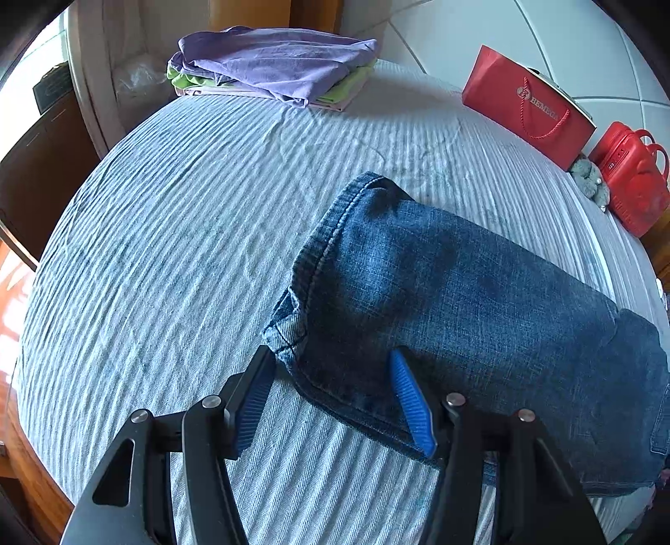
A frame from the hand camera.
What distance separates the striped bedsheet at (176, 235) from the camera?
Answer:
roughly 14.9 centimetres
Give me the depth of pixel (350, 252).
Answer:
roughly 13.8 centimetres
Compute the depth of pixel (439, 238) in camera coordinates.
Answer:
roughly 14.7 centimetres
